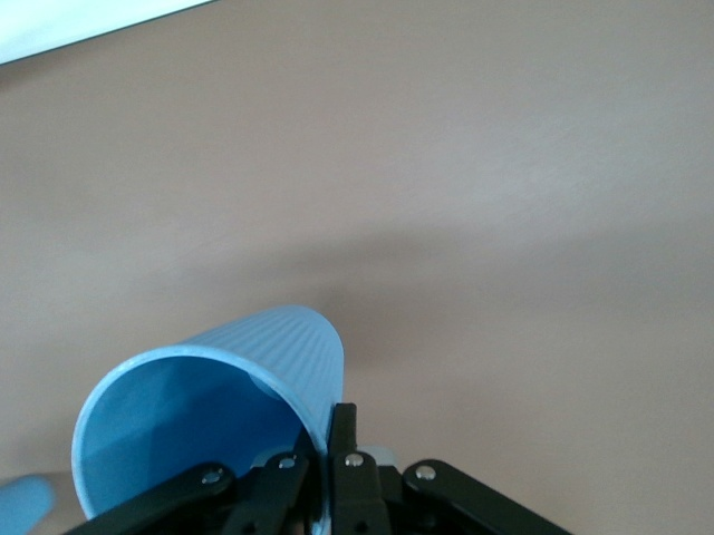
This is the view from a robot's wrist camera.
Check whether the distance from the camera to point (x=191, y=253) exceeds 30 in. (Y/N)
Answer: N.
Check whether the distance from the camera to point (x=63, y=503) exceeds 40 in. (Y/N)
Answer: N.
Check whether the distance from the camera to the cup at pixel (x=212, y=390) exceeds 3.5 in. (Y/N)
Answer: Y.
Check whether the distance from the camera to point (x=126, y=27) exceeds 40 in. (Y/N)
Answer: N.
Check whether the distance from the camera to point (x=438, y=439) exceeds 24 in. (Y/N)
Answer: N.
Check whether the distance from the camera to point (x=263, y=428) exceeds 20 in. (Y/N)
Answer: N.
